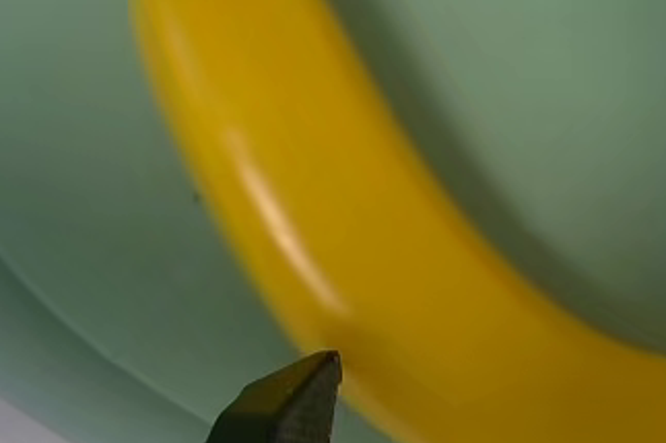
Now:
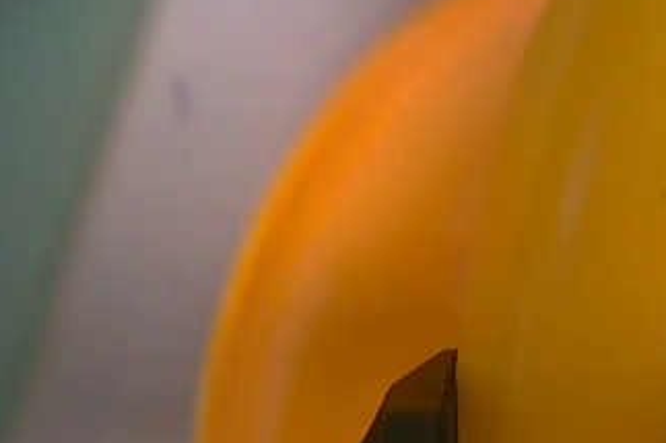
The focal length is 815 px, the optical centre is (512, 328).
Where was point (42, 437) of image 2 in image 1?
out of view
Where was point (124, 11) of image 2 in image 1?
out of view
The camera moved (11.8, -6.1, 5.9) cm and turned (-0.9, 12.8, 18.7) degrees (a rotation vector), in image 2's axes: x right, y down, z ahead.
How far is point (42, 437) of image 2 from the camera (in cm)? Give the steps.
In image 1: out of view, so can't triangulate
Estimated depth: about 13.5 cm
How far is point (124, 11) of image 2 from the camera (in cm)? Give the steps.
In image 1: out of view, so can't triangulate
Estimated depth: about 13.1 cm
